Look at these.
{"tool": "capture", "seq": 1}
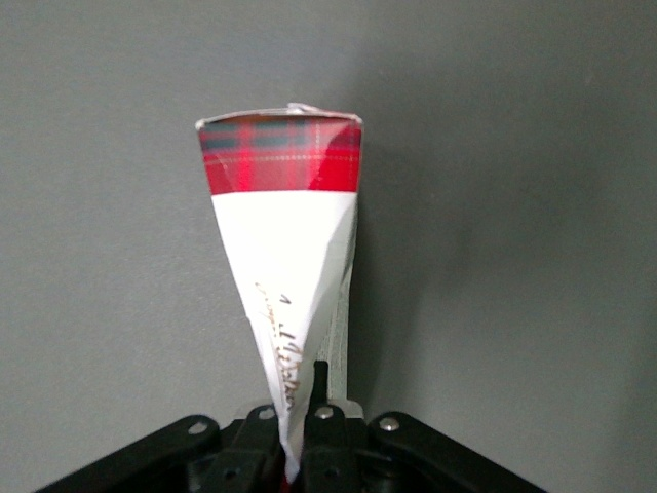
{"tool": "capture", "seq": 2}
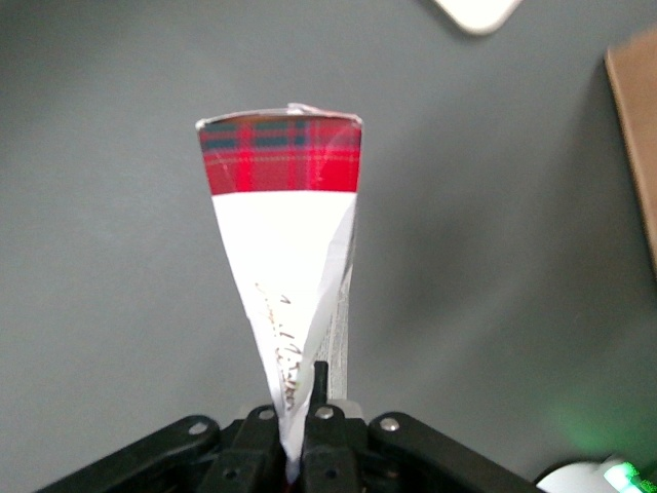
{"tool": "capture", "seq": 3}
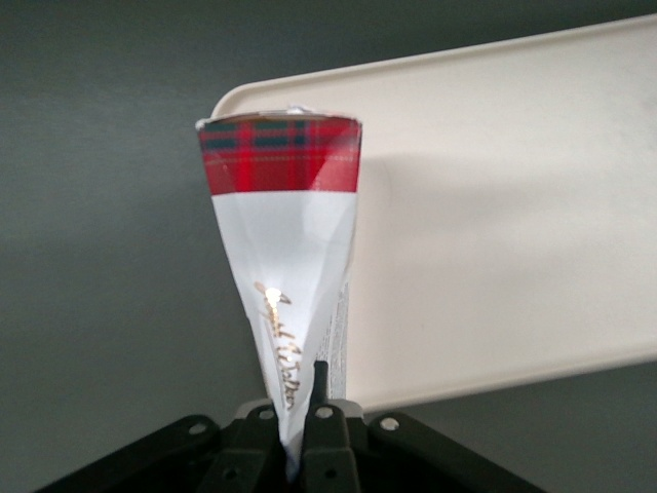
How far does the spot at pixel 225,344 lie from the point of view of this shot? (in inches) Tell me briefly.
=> 12.7 inches, roughly.
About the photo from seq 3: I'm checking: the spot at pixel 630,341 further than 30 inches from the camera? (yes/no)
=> No.
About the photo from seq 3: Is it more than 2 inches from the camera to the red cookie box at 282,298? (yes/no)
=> Yes.
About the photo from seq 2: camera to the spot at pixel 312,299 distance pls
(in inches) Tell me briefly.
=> I'd say 4.7 inches.
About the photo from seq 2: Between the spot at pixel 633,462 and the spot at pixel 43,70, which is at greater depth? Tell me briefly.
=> The spot at pixel 633,462, I'd say.
